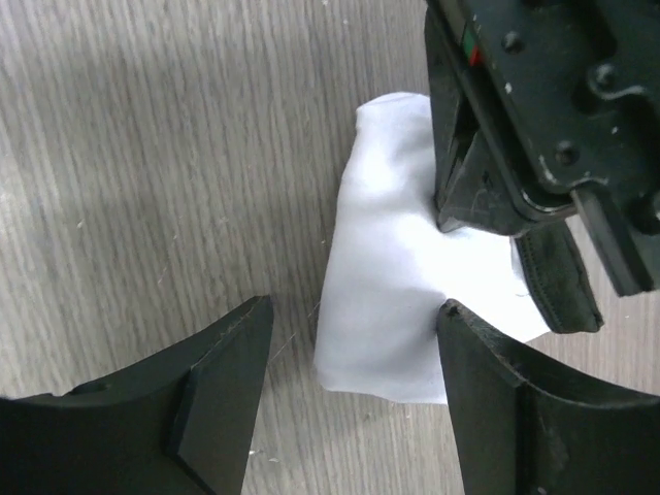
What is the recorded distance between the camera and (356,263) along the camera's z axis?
0.15 m

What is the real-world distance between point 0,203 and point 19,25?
0.04 m

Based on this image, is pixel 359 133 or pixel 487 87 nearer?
pixel 487 87

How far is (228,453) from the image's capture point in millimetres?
106

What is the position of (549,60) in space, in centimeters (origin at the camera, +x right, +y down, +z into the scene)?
(3.5, -3.0, 6.8)

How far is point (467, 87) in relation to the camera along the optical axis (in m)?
0.08

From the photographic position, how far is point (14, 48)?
11.7cm

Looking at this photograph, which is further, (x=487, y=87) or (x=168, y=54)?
(x=168, y=54)

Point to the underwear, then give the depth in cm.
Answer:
(392, 278), 14.6 cm

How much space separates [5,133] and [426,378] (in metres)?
0.14

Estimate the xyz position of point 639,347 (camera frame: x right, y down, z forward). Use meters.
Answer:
(0.200, 0.064, 0.272)

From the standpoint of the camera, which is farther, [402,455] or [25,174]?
[402,455]

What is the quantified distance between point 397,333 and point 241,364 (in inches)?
2.19

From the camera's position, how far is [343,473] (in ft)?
0.59

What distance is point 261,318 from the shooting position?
140 millimetres

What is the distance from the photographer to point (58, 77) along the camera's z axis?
121 millimetres

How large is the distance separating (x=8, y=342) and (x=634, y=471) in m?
0.14

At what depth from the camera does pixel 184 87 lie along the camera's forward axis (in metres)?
0.14
